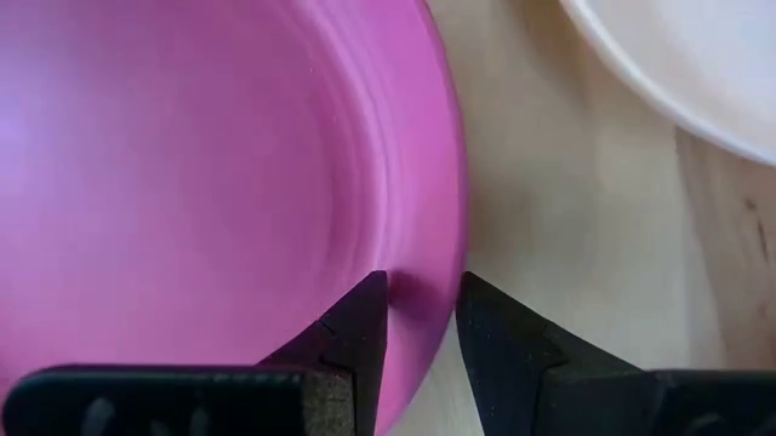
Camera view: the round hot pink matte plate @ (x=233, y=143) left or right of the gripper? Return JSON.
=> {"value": "left"}
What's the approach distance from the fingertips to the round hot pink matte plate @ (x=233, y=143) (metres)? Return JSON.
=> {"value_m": 0.017}
